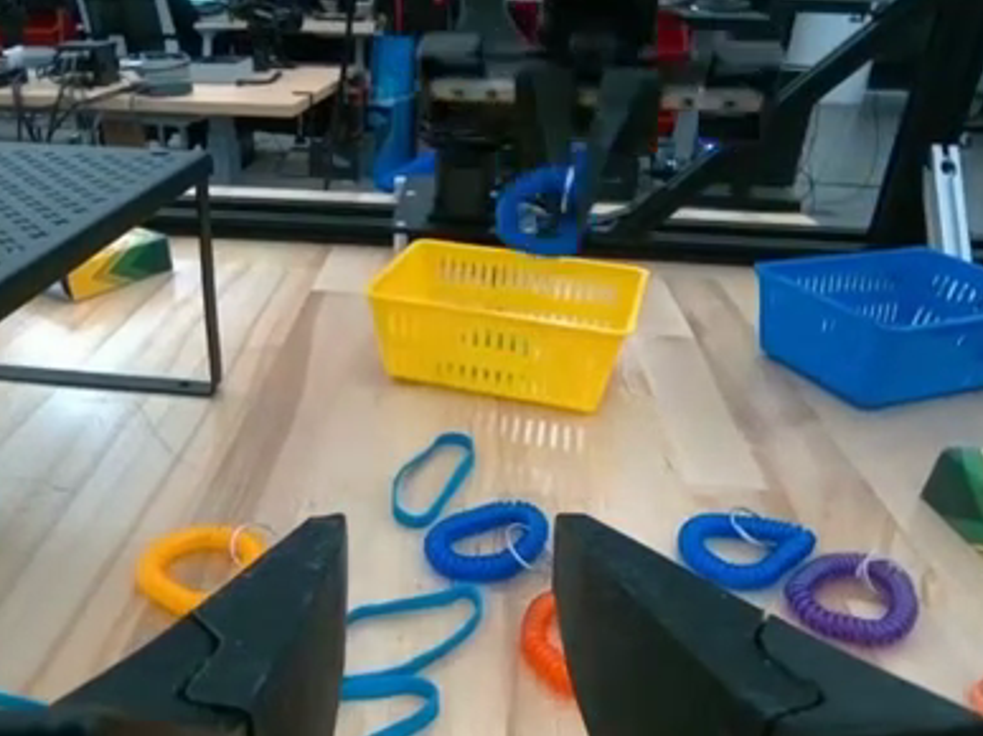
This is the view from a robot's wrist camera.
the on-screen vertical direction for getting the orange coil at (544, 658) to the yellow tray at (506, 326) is up
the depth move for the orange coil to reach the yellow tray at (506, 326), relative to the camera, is farther
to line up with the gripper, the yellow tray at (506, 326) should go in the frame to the left.
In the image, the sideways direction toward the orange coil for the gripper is right.
